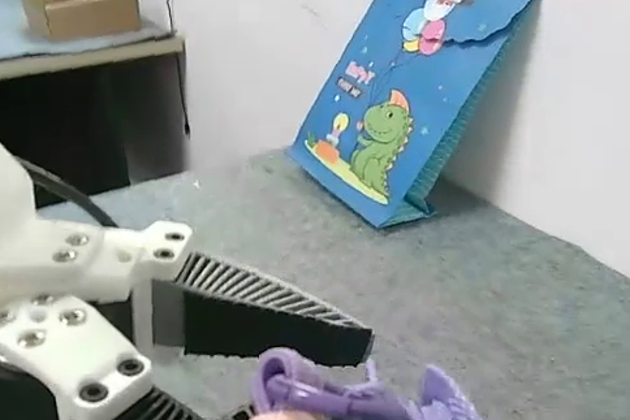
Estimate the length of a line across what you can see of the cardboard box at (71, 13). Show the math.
Actual size ≈ 22.4 cm
Edges: (26, 18), (138, 6)
Apparent size = sqrt((138 - 26)^2 + (18 - 6)^2) = 113 px
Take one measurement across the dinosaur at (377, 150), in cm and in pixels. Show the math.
Actual size ≈ 10.3 cm
Edges: (365, 185), (398, 91)
Apparent size = sqrt((398 - 365)^2 + (185 - 91)^2) = 100 px
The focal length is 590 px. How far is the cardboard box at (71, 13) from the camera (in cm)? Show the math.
Depth = focal length * actual size / apparent size = 590 * 22.4 / 113 = 117.0 cm
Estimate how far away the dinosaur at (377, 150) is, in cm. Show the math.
Depth = focal length * actual size / apparent size = 590 * 10.3 / 100 = 60.8 cm
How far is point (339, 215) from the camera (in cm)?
63.9
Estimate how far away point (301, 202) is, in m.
0.660
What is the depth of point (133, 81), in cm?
142.7
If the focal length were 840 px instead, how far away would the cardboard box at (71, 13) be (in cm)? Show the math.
Depth = focal length * actual size / apparent size = 840 * 22.4 / 113 = 166.5 cm
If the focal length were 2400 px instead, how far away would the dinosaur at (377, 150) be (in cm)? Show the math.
Depth = focal length * actual size / apparent size = 2400 * 10.3 / 100 = 247.2 cm
